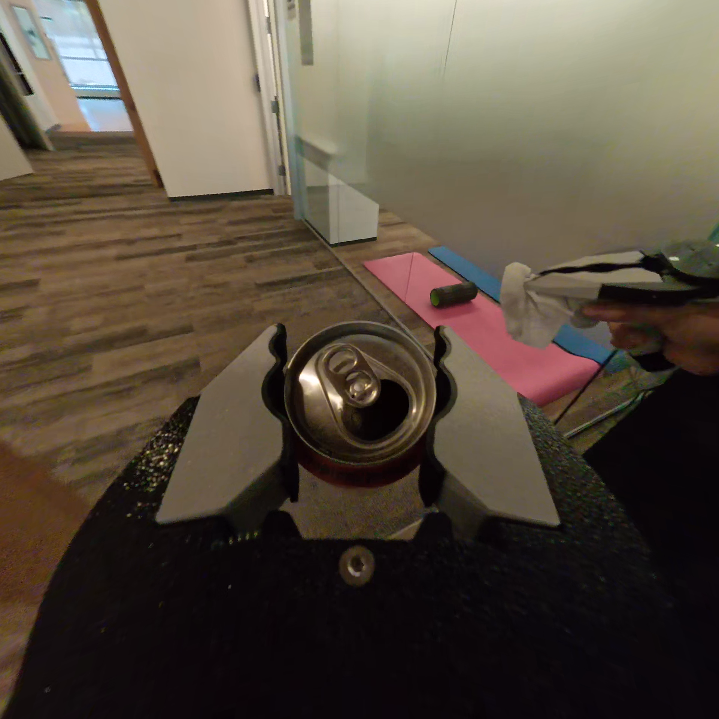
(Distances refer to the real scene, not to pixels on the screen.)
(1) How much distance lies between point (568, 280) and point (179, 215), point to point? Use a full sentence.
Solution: Measured in 3D, the distance from point (568, 280) to point (179, 215) is 416.6 centimetres.
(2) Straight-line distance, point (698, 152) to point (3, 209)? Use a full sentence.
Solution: The direct distance between point (698, 152) and point (3, 209) works out to 549.7 centimetres.
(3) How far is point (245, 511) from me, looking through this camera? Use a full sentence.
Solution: Relative to the camera, point (245, 511) sits at a depth of 6.4 centimetres.
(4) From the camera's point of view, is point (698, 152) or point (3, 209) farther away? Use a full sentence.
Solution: In this photo, of point (3, 209) and point (698, 152), the more distant one is point (3, 209).
